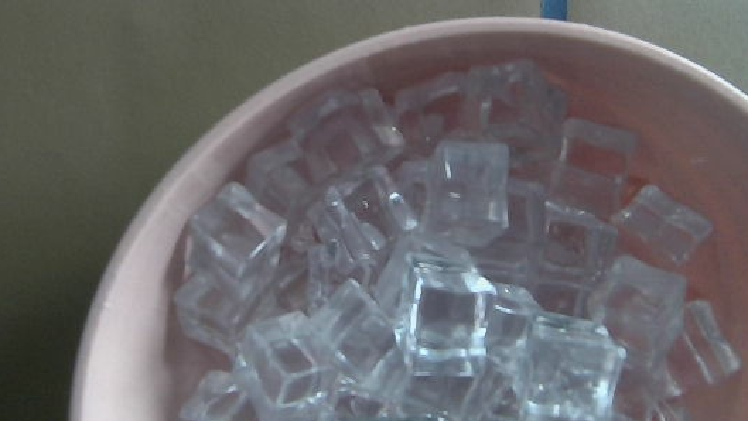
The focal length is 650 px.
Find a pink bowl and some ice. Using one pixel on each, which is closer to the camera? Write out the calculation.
Pink bowl: pixel (713, 149), depth ≈ 17.6 cm
Ice: pixel (669, 226), depth ≈ 20.5 cm
Depths: 17.6 < 20.5
Closer: pink bowl
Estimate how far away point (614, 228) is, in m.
0.204
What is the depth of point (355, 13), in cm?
24.5
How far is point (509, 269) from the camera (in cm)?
20.1
